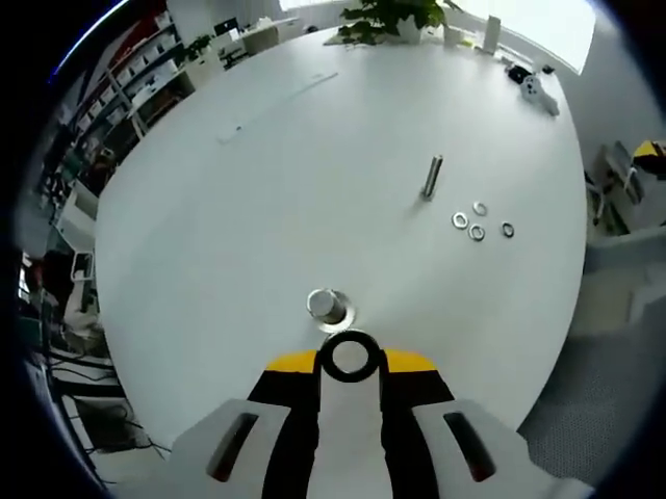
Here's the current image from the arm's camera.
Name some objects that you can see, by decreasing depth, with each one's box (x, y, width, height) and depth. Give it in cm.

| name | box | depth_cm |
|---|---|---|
| metal bolt | [420, 155, 23, 46] | 22.1 |
| metal washer | [472, 202, 16, 14] | 21.8 |
| metal washer | [452, 212, 17, 18] | 21.5 |
| metal washer | [468, 224, 17, 17] | 20.8 |
| metal washer | [502, 221, 13, 17] | 20.5 |
| metal cylinder | [307, 289, 40, 35] | 13.4 |

